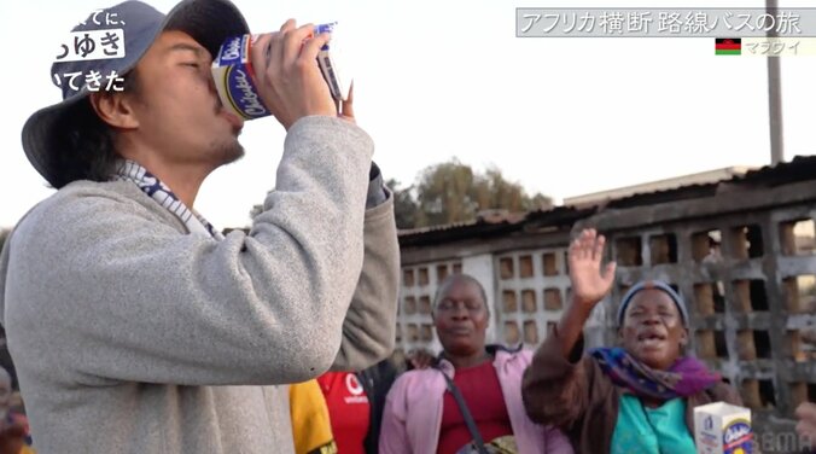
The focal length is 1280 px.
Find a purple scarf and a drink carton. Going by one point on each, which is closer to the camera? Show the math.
Purple scarf: at (652, 378), depth ≈ 355.4 cm
Drink carton: at (244, 77), depth ≈ 177.2 cm
Comparison: 177.2 < 355.4
Closer: drink carton
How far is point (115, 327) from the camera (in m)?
1.571
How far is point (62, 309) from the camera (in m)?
1.592
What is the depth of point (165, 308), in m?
1.547
